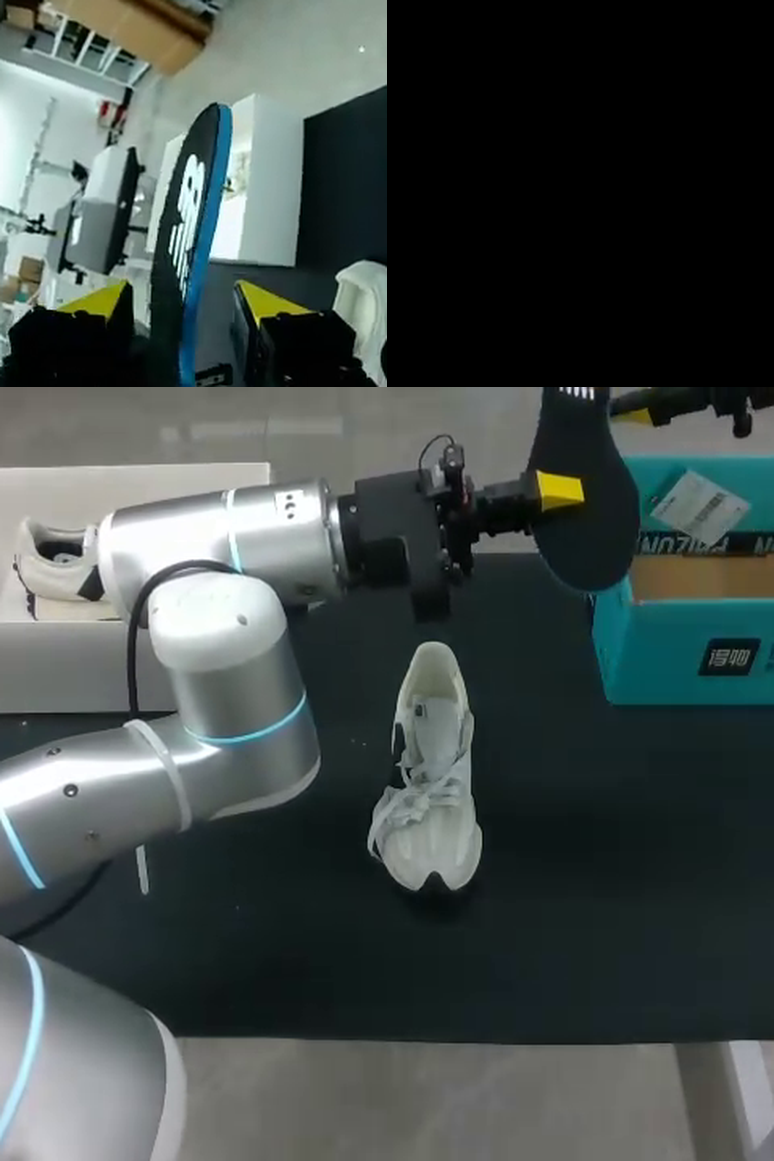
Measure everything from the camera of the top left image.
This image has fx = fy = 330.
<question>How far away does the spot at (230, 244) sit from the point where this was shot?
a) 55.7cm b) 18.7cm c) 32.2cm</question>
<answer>a</answer>
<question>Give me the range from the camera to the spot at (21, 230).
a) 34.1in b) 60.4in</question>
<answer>b</answer>
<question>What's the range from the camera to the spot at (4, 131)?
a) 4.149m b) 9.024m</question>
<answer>a</answer>
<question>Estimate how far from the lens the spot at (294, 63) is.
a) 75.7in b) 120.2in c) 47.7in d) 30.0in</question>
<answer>a</answer>
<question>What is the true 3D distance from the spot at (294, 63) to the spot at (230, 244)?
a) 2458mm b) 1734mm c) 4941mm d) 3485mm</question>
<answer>b</answer>
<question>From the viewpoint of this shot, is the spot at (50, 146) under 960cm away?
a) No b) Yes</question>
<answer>b</answer>
